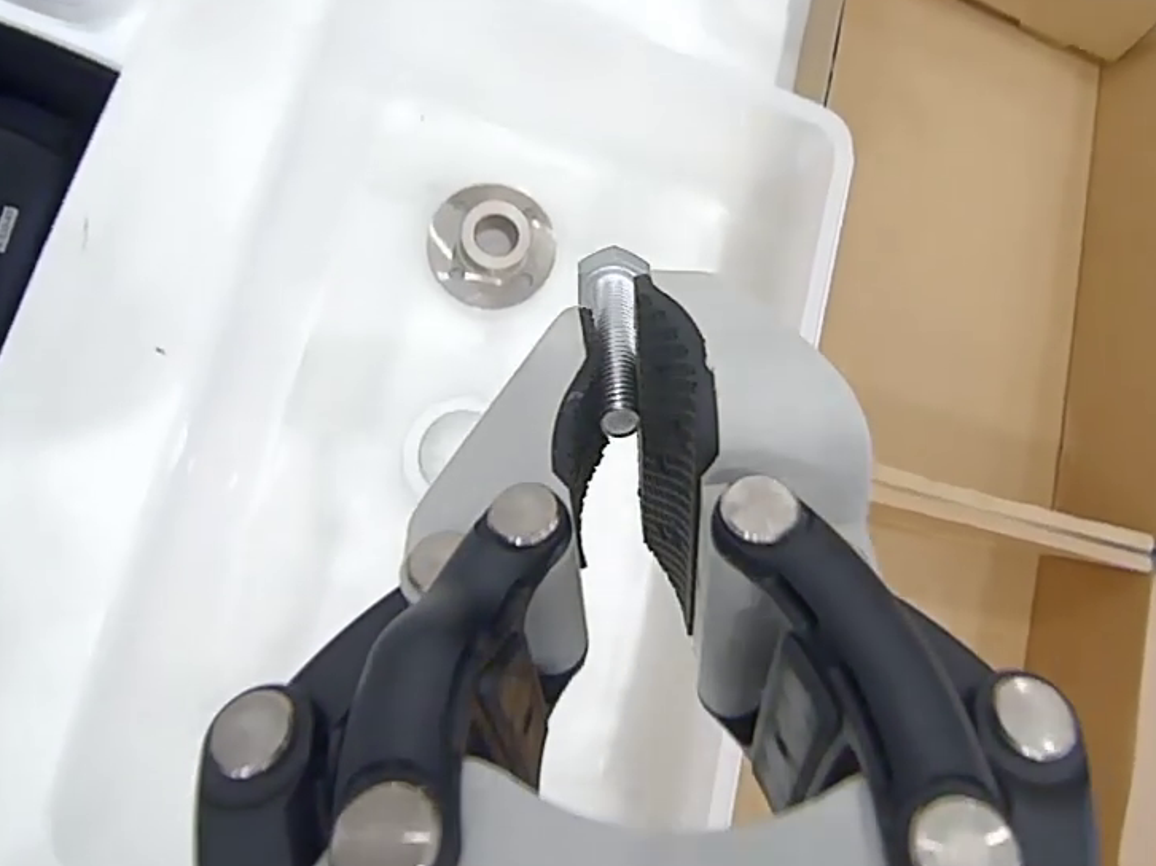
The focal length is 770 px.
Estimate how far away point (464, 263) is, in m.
0.333
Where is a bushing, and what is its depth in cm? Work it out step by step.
Pixel: (484, 241)
Endpoints: (425, 246), (554, 246)
Size in the image = 554 − 425 = 129 px
Real size ≈ 5.5 cm
Depth = focal length × real size / size in the image = 770 × 5.5 / 129 = 32.8 cm
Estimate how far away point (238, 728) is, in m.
0.070
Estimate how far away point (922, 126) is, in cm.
43.0
